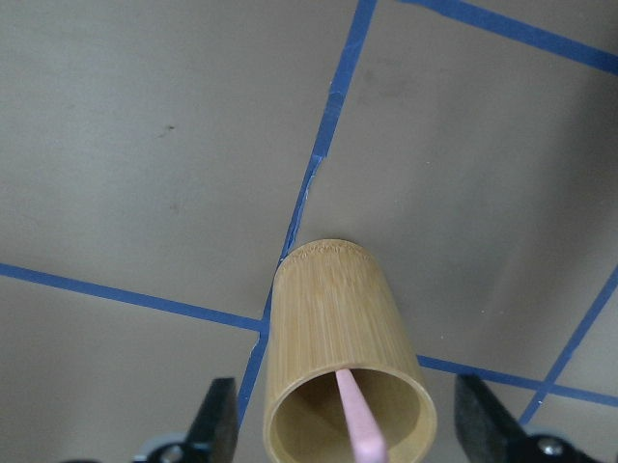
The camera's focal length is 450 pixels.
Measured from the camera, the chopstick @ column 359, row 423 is 5.0 in away.
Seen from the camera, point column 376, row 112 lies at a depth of 10.7 in.
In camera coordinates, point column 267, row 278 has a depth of 12.5 in.
